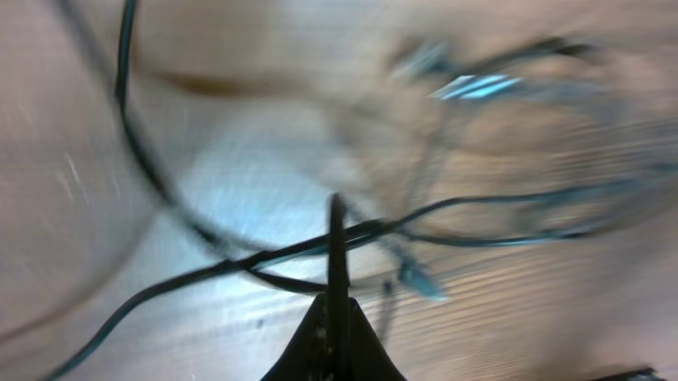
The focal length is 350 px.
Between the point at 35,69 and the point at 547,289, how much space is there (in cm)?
34.4

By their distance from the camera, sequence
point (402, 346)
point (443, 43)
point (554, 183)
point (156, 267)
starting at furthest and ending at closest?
point (402, 346)
point (554, 183)
point (156, 267)
point (443, 43)

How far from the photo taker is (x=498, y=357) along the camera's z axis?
30.9 cm

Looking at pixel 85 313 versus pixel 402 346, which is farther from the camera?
pixel 402 346

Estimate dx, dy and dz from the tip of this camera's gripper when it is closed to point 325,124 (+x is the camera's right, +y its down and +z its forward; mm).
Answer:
(-6, -66, 73)

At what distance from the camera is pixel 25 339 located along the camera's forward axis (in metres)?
0.189

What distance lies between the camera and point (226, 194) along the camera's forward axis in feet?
0.572

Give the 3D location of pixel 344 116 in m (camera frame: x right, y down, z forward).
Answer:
(0.002, -0.036, 0.169)

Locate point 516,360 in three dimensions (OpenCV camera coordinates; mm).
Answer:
(165, 159, 319)

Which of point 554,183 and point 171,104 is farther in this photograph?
point 554,183

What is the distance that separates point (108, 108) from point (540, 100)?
21.4 centimetres

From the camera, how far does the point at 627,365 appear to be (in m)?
0.378

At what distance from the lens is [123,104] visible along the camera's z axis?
14.4 centimetres

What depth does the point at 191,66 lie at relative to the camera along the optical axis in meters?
0.143

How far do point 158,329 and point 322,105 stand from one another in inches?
6.55

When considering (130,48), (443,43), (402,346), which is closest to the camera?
(130,48)

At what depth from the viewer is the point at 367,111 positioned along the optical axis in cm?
17.0

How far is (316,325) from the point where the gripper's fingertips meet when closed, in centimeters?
2.3

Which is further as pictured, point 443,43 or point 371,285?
point 371,285

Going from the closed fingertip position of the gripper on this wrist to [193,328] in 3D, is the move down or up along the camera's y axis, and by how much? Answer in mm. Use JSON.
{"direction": "down", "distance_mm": 52}

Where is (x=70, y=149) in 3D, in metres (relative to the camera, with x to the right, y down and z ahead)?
(-0.117, -0.018, 0.148)

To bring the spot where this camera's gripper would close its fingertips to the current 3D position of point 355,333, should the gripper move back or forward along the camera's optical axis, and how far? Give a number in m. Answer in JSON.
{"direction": "back", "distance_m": 0.025}

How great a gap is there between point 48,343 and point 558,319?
1.234 feet

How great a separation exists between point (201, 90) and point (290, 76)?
39 mm

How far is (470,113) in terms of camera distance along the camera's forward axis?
0.183 metres

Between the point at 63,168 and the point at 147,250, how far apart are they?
0.055 metres

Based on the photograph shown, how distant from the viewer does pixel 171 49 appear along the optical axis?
13.8 cm
